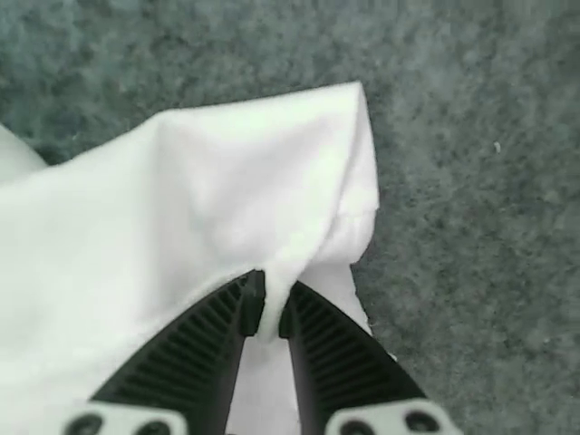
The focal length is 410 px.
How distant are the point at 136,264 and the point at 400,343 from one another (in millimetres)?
91

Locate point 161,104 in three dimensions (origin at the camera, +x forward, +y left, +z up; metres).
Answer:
(0.108, 0.036, 0.030)

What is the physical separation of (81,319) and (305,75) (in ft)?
0.326

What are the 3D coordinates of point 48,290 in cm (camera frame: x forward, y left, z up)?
(12.3, 7.5, -2.2)

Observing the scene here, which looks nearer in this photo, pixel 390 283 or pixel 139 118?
pixel 139 118

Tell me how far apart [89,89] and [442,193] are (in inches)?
3.96

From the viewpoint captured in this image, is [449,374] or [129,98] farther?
[449,374]

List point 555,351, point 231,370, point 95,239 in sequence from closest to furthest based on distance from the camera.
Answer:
point 231,370 < point 95,239 < point 555,351

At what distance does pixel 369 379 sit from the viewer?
0.287ft

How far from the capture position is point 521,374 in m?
0.149

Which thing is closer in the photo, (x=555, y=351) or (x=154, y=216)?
(x=154, y=216)

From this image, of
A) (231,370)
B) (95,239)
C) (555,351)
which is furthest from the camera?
(555,351)

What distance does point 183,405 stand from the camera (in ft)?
0.262

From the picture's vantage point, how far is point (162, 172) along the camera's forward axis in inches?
4.39

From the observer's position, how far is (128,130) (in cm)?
11.0

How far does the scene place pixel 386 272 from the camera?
13.0 centimetres

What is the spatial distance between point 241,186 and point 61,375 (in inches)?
3.39

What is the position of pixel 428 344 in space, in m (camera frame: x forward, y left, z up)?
(0.142, -0.045, -0.044)

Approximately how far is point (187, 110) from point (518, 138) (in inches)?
3.56

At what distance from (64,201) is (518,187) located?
12.9 cm

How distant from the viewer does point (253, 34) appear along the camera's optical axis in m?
0.101

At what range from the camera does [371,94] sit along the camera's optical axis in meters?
0.108

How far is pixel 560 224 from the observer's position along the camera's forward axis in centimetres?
12.4
